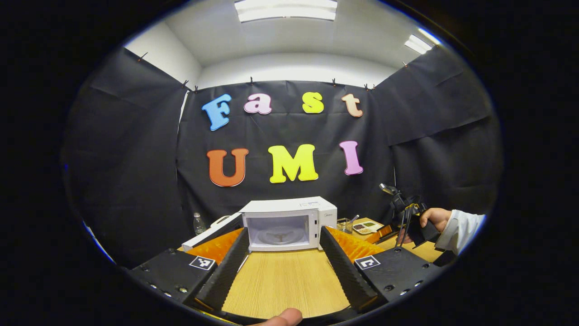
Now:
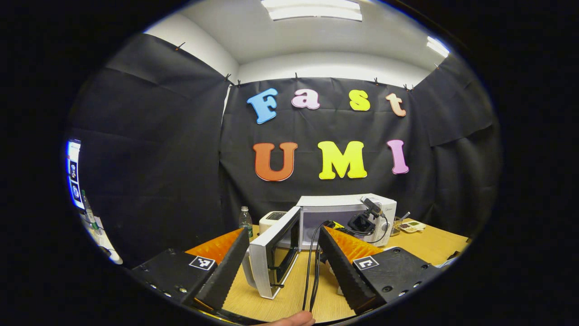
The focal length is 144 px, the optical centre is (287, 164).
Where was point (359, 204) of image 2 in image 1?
[300, 210]
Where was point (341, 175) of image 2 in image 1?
[291, 179]
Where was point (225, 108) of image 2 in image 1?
[182, 116]
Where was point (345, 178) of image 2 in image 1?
[296, 181]
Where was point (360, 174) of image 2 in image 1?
[311, 176]
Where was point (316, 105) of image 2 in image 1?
[268, 109]
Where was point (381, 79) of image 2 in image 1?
[339, 80]
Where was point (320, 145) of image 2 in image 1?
[270, 149]
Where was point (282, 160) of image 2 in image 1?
[234, 166]
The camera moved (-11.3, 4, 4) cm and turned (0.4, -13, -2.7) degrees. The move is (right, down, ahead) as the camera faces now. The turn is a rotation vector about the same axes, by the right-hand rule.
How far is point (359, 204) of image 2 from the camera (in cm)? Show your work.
In image 1: (300, 210)
Lens distortion: too large to triangulate
Depth ≈ 45.1 cm
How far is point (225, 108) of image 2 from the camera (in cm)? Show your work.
In image 1: (182, 116)
Lens distortion: too large to triangulate
Depth ≈ 103.1 cm
